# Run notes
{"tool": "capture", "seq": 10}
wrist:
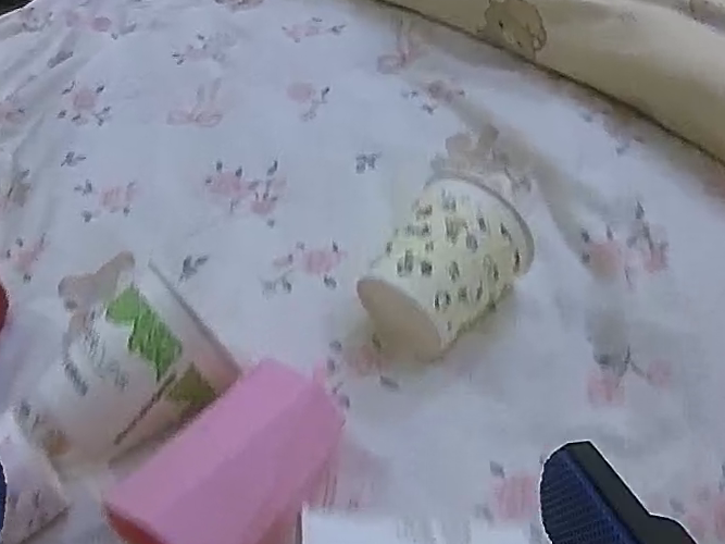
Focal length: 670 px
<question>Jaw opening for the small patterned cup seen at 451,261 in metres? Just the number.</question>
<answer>0.063</answer>
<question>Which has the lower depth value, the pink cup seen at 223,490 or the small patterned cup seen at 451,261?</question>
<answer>pink cup</answer>
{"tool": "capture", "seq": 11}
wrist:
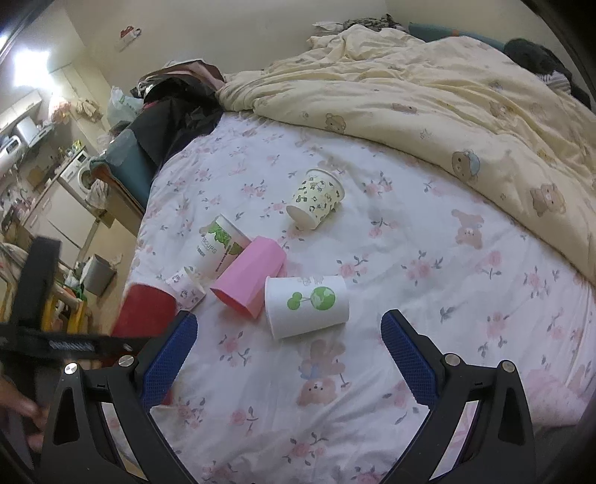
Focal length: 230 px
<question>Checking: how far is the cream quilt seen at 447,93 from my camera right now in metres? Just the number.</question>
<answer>0.347</answer>
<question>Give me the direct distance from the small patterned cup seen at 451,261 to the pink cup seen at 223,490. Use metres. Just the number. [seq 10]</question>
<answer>0.143</answer>
